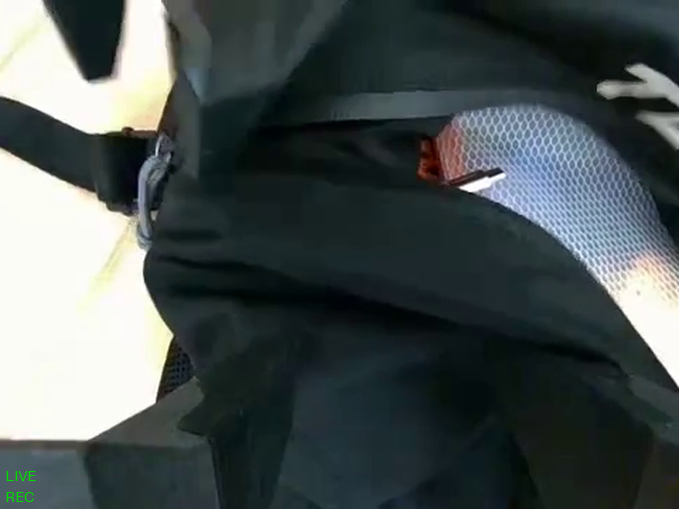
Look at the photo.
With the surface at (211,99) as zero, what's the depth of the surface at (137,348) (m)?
around 0.105 metres
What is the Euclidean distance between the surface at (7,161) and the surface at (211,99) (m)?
around 0.154 metres
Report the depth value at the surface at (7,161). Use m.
around 0.202 metres
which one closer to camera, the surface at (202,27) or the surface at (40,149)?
the surface at (202,27)
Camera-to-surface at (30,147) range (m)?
around 0.195 metres
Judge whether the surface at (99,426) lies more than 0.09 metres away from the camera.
yes
